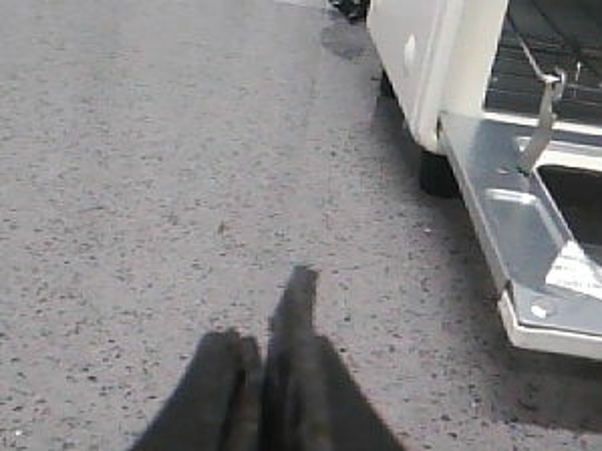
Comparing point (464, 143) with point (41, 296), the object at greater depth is point (464, 143).
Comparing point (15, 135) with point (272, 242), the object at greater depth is point (15, 135).
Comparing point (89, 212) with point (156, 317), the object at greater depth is point (89, 212).
